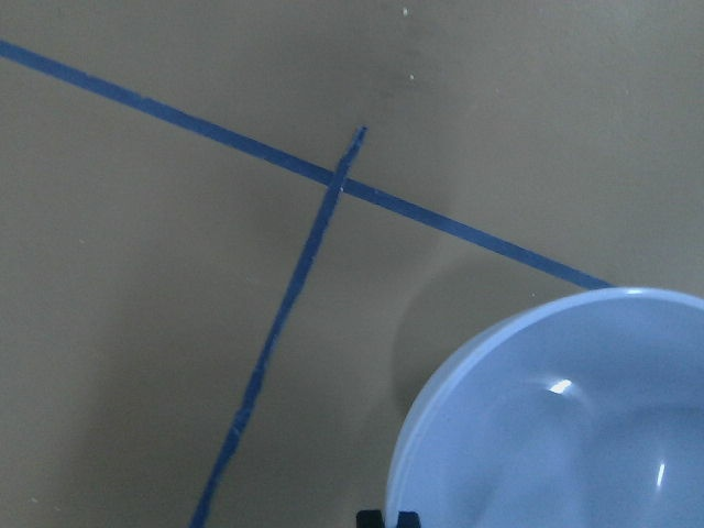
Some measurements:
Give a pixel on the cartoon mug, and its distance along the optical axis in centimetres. This image doesn't seem to have a cartoon mug in it.
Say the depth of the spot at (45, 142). 31.7 centimeters
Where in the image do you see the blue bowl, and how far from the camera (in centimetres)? (572, 424), 22.5 centimeters
